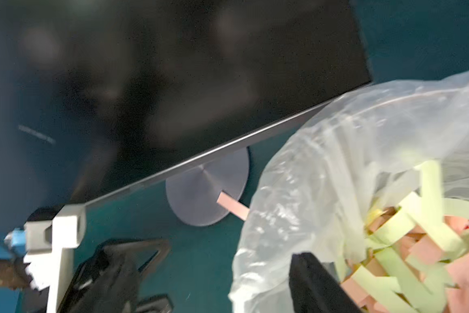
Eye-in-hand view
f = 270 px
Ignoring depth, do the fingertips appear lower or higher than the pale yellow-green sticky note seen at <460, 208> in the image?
In the image, the fingertips appear lower than the pale yellow-green sticky note seen at <460, 208>.

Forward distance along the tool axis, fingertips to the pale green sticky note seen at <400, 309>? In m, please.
Still 0.094 m.

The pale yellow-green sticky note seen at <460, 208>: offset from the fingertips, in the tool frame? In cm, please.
Go 24.4 cm to the right, 10.3 cm down and 14.0 cm forward.

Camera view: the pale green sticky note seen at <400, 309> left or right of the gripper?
Confirmed: right.

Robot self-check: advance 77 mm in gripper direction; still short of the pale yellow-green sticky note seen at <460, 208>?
yes

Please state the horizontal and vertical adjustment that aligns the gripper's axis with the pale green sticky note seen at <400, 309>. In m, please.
Aligning the claw with the pale green sticky note seen at <400, 309> in the end effector's frame takes 0.181 m to the right and 0.177 m down.

